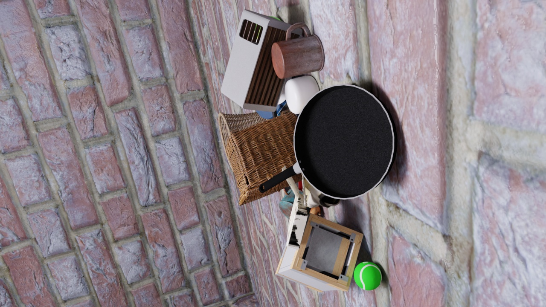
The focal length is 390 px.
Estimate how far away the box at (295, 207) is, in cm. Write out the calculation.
Opposite edges: (289, 178), (289, 245)
True span parallel to the image plane ≈ 16.4 cm
Span in pixels = 245 − 178 = 67 px
Distance from the camera = focal length × true span ÷ span in pixels = 390 × 16.4 ÷ 67 = 95.5 cm
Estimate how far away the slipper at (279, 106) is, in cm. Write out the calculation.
Opposite edges: (257, 113), (284, 90)
True span parallel to the image plane ≈ 11.6 cm
Span in pixels = √((284 − 257)² + (113 − 90)²) = 35 px
Distance from the camera = focal length × true span ÷ span in pixels = 390 × 11.6 ÷ 35 = 129.3 cm
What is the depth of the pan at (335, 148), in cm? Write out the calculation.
Opposite edges: (261, 184), (379, 183)
True span parallel to the image plane ≈ 24.7 cm
Span in pixels = √((379 − 261)² + (184 − 183)²) = 118 px
Distance from the camera = focal length × true span ÷ span in pixels = 390 × 24.7 ÷ 118 = 81.6 cm
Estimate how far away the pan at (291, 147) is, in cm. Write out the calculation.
Opposite edges: (288, 110), (291, 189)
True span parallel to the image plane ≈ 25.9 cm
Span in pixels = √((291 − 288)² + (189 − 110)²) = 79 px
Distance from the camera = focal length × true span ÷ span in pixels = 390 × 25.9 ÷ 79 = 127.9 cm
